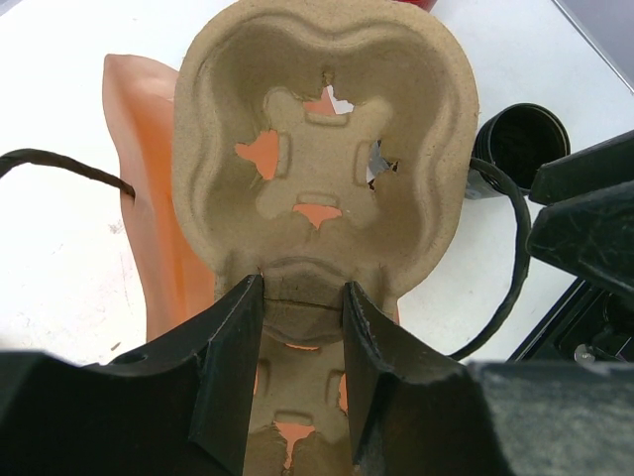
- deeper object, the spot at (55, 243) vs the spot at (290, 300): The spot at (55, 243)
- d(the spot at (230, 274), the spot at (210, 446)): 8 cm
- the spot at (592, 75) → the spot at (290, 300) length: 60 cm
- viewer distance to the spot at (592, 75): 53 cm
- the spot at (230, 274) camera depth: 15 cm
- the spot at (486, 187) camera distance: 41 cm
